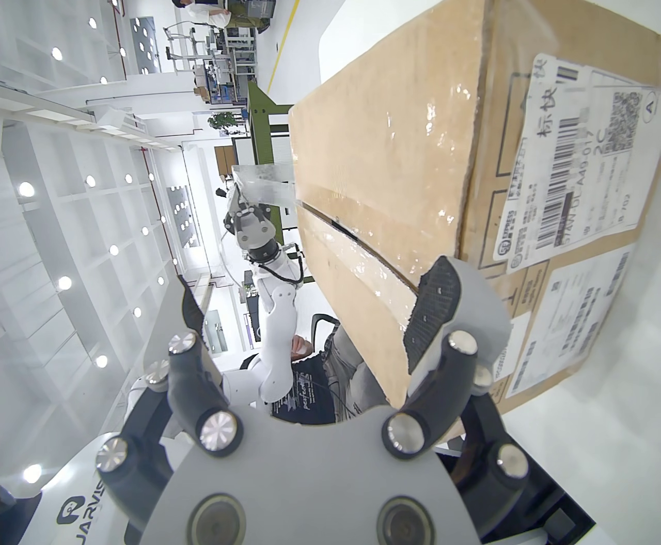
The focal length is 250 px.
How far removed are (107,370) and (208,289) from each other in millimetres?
2838

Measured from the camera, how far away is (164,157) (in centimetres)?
661.0

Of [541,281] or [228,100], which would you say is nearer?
[541,281]

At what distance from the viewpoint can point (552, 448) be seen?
0.715 ft

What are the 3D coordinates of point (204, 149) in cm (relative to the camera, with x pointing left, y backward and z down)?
(297.5, -622.1, -288.8)

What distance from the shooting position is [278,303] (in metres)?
0.53

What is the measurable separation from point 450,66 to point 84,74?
7.18m

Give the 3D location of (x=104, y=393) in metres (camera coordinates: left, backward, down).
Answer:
(3.780, -4.052, 2.310)

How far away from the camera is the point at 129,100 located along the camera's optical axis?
496.3 centimetres

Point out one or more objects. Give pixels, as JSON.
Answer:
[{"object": "tape", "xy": [263, 187]}]

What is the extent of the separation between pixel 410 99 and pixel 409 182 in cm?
3.5

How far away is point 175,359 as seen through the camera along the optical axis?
7.3 centimetres

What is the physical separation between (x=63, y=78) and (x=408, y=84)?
6918mm

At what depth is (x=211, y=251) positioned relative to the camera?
675.0 centimetres

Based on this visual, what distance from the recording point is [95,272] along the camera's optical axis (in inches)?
175.63

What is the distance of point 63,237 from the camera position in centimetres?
393.2

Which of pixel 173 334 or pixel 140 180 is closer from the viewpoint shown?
pixel 173 334

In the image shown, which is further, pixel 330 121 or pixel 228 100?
pixel 228 100
